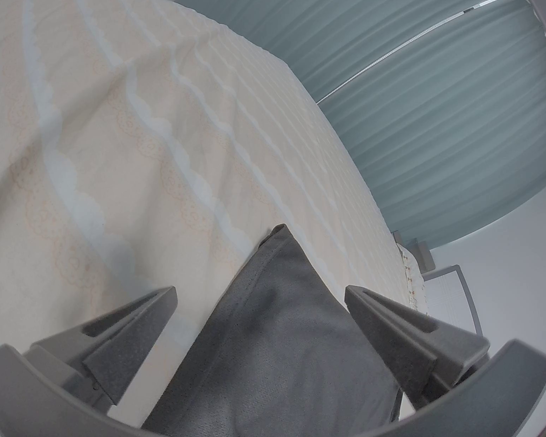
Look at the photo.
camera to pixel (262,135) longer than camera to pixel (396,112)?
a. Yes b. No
b.
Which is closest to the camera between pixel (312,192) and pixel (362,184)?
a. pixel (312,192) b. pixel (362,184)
a.
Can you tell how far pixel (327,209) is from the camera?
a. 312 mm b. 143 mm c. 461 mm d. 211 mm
a.
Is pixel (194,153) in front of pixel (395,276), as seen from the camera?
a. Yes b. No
a.
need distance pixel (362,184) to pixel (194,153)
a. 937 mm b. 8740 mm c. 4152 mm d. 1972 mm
a.
